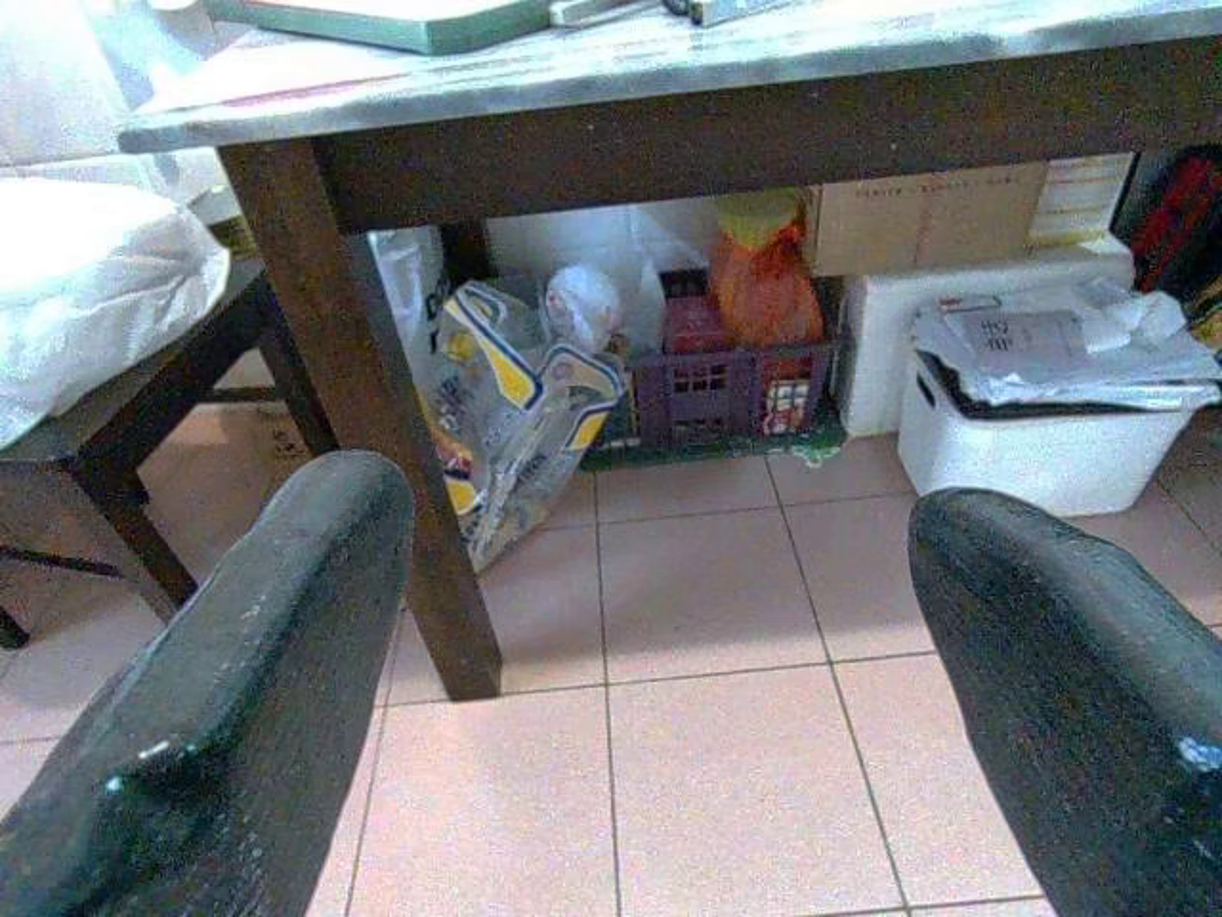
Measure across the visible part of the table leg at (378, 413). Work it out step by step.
Real size ≈ 7.2 cm
Endpoints: (334, 431), (416, 399)
Size in the image = √((416 - 334)² + (431 - 399)²) = 88 px
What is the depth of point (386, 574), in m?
0.091
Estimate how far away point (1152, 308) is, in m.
0.926
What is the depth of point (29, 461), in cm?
66.6
